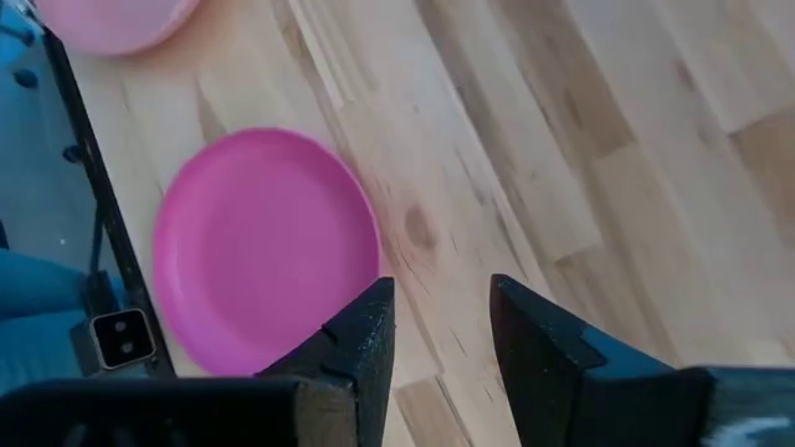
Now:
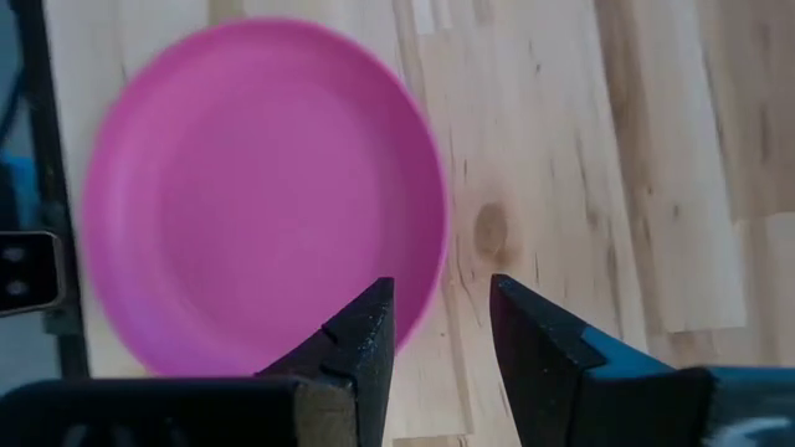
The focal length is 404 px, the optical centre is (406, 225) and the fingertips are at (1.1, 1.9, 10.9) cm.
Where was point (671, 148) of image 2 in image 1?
[517, 135]
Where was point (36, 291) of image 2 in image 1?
[138, 347]
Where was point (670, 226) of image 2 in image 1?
[532, 187]
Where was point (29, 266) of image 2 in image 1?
[130, 332]
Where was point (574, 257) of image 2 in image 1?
[476, 227]
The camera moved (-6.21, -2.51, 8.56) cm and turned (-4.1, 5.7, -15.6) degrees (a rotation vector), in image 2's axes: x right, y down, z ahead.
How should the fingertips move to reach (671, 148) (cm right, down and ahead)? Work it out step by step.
Match in image 1: (517, 135)
Lens distortion: small
Corrected for the turn = (517, 135) rotated by (4.1, -5.7, 15.6) degrees = (500, 135)
Disparity in x = 500 - 671 = -171 px
Pixels from centre = 500 - 406 = 94 px
Depth = (focal length · move right - pixels from centre · move ahead) / disparity = (404 · (-6.21) - 94 · 8.56) / (-171) = (-2508.84 - 804.64) / (-171) = -3313.48 / (-171) = 19.4 cm
Right of the camera ≈ 12.9 cm
Down from the camera ≈ -3.7 cm
From the fingertips = (right, down, depth) - fingertips = (12.9, -3.7, 19.4) - (1.1, 1.9, 10.9) = (11.8, -5.6, 8.5) cm
Is that point where the fingertips would close? no
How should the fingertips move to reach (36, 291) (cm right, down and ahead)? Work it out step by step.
Match in image 1: (138, 347)
Lens distortion: small
Corrected for the turn = (138, 347) rotated by (4.1, -5.7, 15.6) degrees = (59, 238)
Disparity in y = 238 - 291 = -53 px
Pixels from centre = 238 - 225 = 13 px
Depth = (focal length · move down - pixels from centre · move ahead) / disparity = (404 · (-2.51) - 13 · 8.56) / (-53) = (-1014.04 - 111.28) / (-53) = -1125.32 / (-53) = 21.2 cm
Right of the camera ≈ -19.7 cm
Down from the camera ≈ 3.5 cm
From the fingertips = (right, down, depth) - fingertips = (-19.7, 3.5, 21.2) - (1.1, 1.9, 10.9) = (-20.8, 1.6, 10.3) cm
Is that point where the fingertips would close? no
